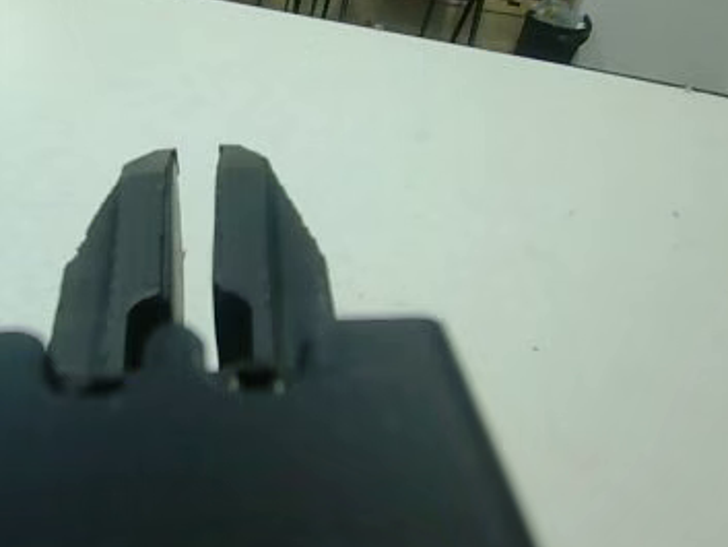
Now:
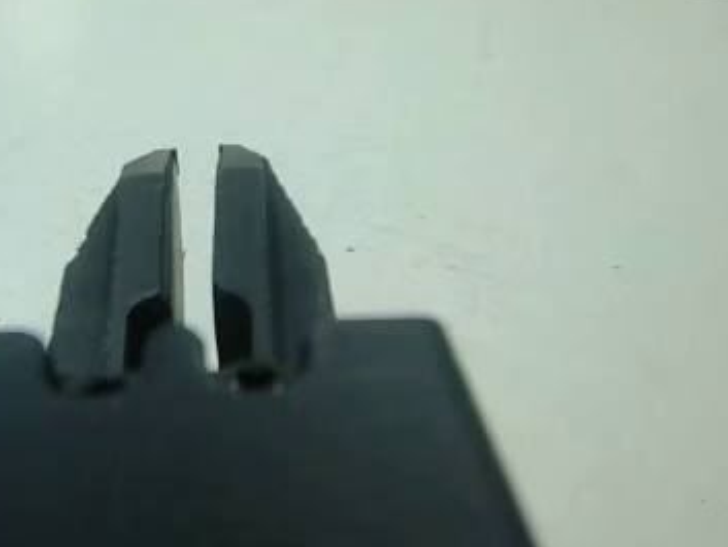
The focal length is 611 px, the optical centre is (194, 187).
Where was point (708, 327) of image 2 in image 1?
[621, 407]
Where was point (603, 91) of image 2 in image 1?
[528, 173]
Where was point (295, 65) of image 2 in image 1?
[248, 137]
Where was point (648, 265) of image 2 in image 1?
[568, 345]
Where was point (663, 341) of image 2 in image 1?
[581, 421]
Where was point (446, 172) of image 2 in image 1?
[387, 250]
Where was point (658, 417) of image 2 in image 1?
[577, 497]
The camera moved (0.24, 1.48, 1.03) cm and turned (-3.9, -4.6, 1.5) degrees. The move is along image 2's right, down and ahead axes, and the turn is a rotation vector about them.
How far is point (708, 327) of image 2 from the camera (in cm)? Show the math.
Same point in image 1: (621, 407)
Lens distortion: small
Corrected for the turn = (621, 407) rotated by (3.9, 4.6, -1.5) degrees = (693, 361)
Shift in y = 361 - 327 = 34 px
Pixels from centre = 361 - 187 = 174 px
Depth = (focal length * move down - pixels from centre * move ahead) / shift = (611 * 1.48 - 174 * 1.03) / 34 = (904.28 - 179.22) / 34 = 725.06 / 34 = 21.3 cm
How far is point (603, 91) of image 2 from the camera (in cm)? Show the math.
Same point in image 1: (528, 173)
Lens distortion: small
Corrected for the turn = (528, 173) rotated by (3.9, 4.6, -1.5) degrees = (595, 120)
Shift in y = 120 - 91 = 29 px
Pixels from centre = 120 - 187 = -67 px
Depth = (focal length * move down - pixels from centre * move ahead) / shift = (611 * 1.48 - (-67) * 1.03) / 29 = (904.28 - (-69.01)) / 29 = 973.29 / 29 = 33.6 cm
